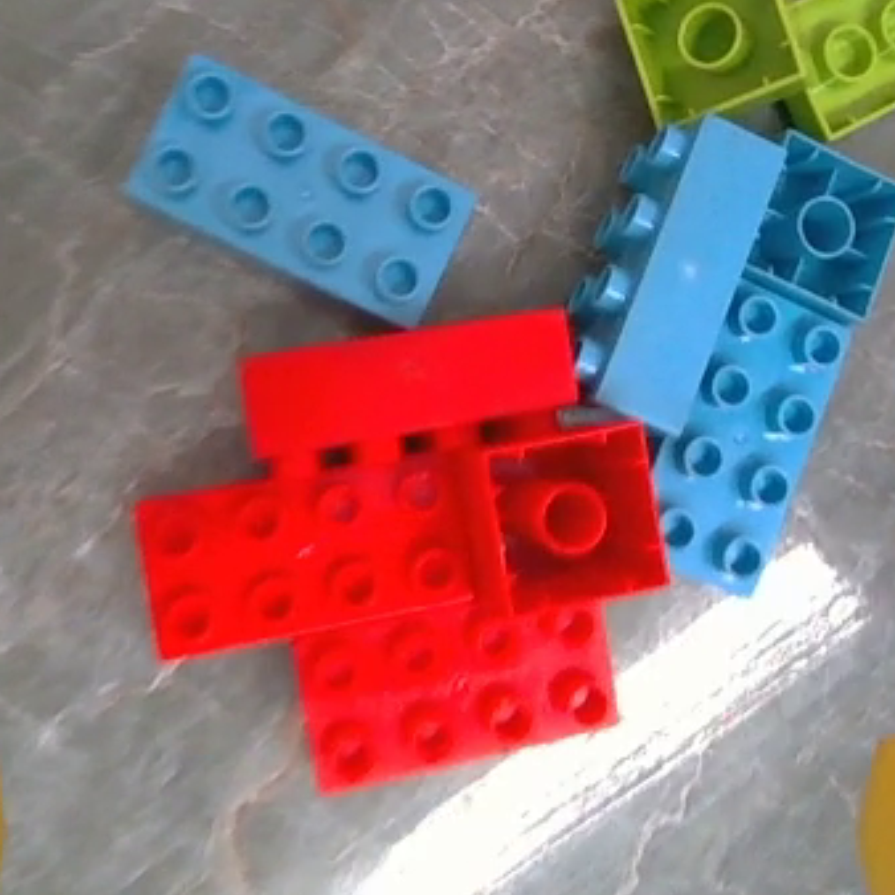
**Question:** Moving the red bricks at (374, 578) only sideways to close the gap with the blue brick at (692, 289), does it go right or left?
**Answer:** right

**Question:** Is the blue brick at (692, 289) closer to the image's left edge than to its right edge?
**Answer:** no

